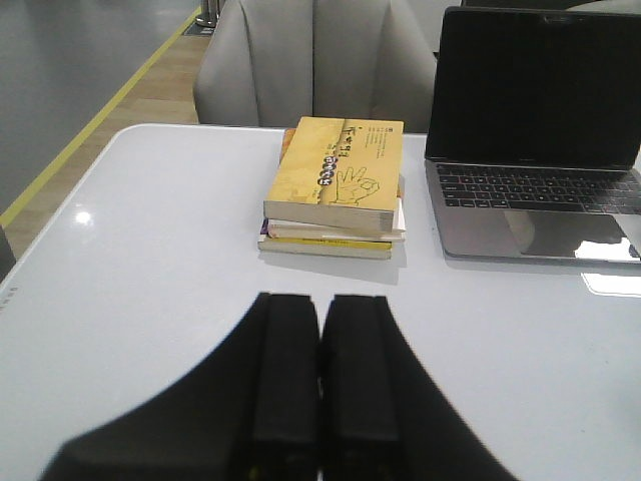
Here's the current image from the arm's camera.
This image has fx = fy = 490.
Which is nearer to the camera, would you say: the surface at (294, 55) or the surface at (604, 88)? The surface at (604, 88)
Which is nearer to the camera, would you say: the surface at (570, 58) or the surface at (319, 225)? The surface at (319, 225)
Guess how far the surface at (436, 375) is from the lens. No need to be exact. Approx. 44 centimetres
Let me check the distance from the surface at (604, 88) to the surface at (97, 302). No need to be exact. Approx. 68 centimetres
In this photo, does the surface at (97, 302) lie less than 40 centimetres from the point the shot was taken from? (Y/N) N
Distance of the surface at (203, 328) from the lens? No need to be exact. Approx. 48 centimetres
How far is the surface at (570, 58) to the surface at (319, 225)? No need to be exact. Approx. 40 centimetres
